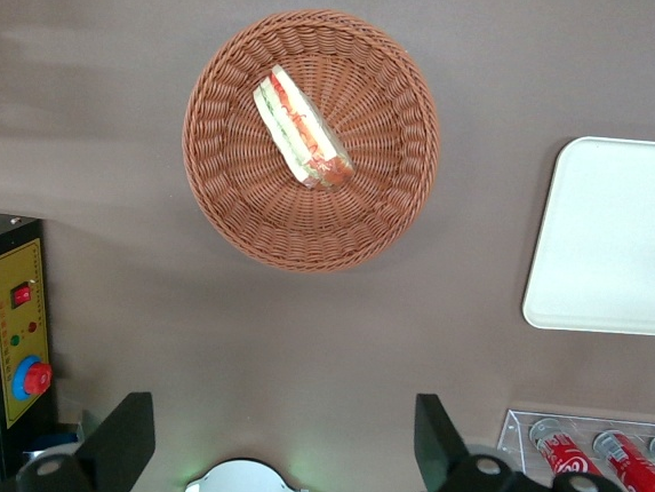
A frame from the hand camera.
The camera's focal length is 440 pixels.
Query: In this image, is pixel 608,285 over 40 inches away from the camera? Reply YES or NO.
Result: NO
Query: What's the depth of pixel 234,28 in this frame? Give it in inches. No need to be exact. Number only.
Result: 21
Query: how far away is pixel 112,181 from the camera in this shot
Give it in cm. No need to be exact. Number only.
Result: 57
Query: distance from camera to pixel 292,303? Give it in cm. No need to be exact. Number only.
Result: 63
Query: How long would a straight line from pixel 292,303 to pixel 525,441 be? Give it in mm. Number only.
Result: 431
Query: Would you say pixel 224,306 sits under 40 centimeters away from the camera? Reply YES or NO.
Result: NO
